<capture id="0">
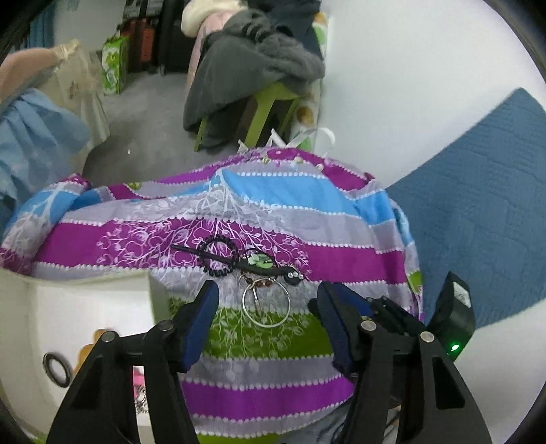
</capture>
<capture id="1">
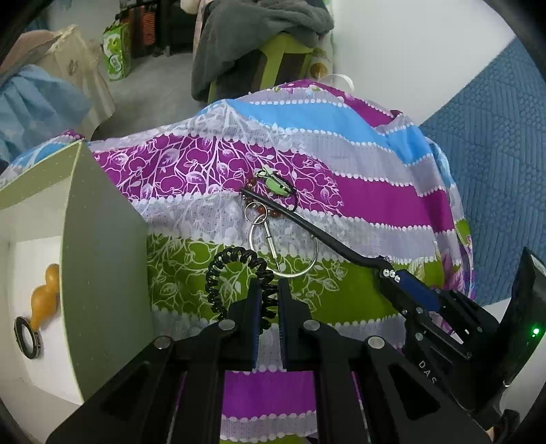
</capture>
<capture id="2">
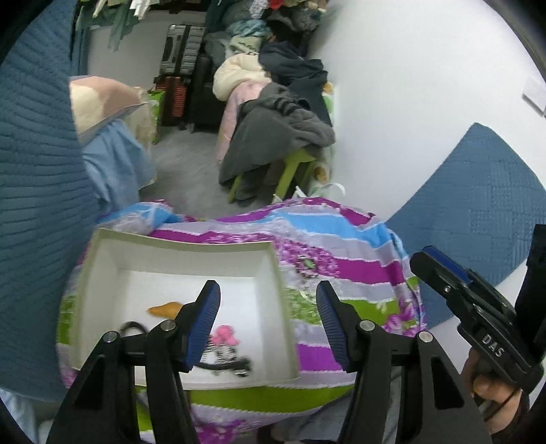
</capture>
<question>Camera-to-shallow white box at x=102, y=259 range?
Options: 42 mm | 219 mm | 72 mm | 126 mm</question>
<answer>219 mm</answer>
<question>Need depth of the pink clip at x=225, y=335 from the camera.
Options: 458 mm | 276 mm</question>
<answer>276 mm</answer>
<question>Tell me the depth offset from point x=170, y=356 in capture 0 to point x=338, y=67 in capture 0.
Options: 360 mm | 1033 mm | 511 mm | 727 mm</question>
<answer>511 mm</answer>
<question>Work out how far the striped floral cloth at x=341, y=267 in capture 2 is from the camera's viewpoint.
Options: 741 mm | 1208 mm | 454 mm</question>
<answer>454 mm</answer>
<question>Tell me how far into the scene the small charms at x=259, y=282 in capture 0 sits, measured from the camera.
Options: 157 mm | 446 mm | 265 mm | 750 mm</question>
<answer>265 mm</answer>
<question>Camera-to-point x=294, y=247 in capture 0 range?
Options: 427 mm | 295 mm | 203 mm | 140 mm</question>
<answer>295 mm</answer>
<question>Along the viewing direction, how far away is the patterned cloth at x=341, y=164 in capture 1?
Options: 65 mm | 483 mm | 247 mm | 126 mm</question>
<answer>247 mm</answer>
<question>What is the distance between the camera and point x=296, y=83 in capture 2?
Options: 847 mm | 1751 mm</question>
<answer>847 mm</answer>
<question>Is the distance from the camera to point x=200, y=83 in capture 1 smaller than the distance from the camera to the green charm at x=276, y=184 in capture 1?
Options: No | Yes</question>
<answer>No</answer>
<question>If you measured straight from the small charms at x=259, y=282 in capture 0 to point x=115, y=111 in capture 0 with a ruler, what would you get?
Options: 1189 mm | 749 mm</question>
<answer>1189 mm</answer>
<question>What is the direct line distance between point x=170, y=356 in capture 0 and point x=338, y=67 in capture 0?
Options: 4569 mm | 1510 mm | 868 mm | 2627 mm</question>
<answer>868 mm</answer>
